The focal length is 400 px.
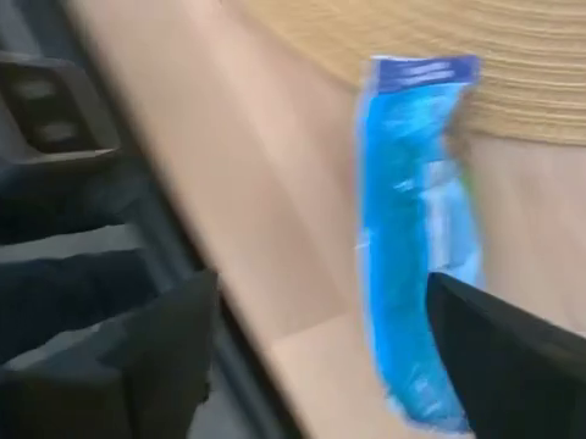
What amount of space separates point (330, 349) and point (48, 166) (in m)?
0.141

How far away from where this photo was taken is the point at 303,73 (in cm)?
15.4

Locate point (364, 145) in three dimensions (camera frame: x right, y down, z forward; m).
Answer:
(0.023, -0.024, 0.129)

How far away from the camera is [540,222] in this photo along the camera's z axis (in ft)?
0.454

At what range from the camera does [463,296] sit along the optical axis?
0.283 feet

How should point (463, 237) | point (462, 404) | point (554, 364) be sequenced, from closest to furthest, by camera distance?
point (554, 364) < point (462, 404) < point (463, 237)

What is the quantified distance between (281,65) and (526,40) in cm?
8.6

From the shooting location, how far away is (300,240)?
169 millimetres

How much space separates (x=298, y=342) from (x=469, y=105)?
0.392 feet

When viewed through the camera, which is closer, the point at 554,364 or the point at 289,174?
the point at 554,364

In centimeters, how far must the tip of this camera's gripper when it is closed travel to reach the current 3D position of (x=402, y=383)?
5.6

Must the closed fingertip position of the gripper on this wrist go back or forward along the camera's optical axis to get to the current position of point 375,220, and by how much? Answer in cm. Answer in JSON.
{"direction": "forward", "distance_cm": 2.1}

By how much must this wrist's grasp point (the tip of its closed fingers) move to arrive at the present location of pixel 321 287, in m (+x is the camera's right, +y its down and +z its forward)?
(0.003, 0.011, 0.061)

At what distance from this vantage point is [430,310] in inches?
4.01

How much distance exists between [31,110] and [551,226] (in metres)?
0.204

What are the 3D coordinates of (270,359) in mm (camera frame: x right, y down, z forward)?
(-11, 66, 186)

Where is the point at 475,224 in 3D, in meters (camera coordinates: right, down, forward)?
(0.067, 0.002, 0.145)

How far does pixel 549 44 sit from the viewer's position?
125 millimetres

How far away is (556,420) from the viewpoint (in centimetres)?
6.2

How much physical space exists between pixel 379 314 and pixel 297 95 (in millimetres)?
89

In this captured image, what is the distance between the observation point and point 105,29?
18.2 centimetres

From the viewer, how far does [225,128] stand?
0.170m

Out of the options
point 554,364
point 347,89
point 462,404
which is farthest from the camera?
point 347,89

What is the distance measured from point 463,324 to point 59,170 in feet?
0.522

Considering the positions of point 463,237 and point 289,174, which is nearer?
point 463,237

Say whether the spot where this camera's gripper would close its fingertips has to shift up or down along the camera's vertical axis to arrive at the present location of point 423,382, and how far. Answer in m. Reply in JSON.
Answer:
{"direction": "down", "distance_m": 0.038}

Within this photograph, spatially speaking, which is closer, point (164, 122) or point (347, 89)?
point (347, 89)
